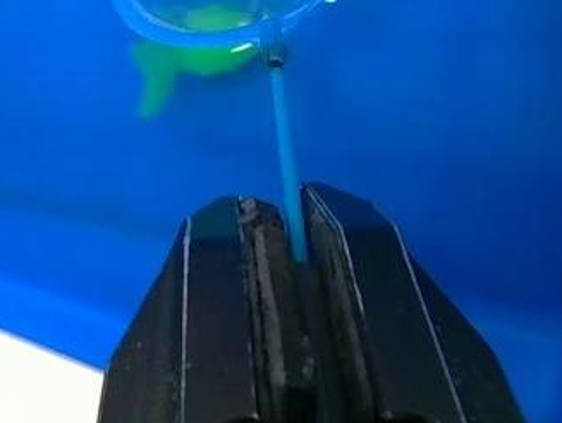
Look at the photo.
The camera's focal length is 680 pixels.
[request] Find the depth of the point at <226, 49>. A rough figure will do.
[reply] Approximately 15 cm.
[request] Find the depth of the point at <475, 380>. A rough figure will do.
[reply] Approximately 6 cm.
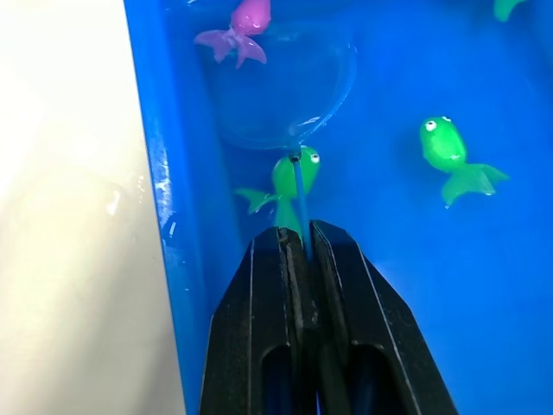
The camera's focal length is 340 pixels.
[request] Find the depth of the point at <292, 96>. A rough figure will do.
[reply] Approximately 16 cm.
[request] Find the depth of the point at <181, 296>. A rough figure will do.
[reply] Approximately 8 cm.
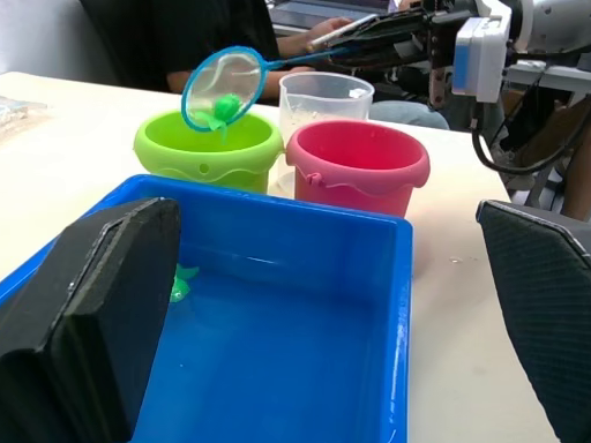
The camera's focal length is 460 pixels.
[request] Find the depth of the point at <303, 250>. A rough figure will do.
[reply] Approximately 31 cm.
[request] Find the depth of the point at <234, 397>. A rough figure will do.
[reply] Approximately 24 cm.
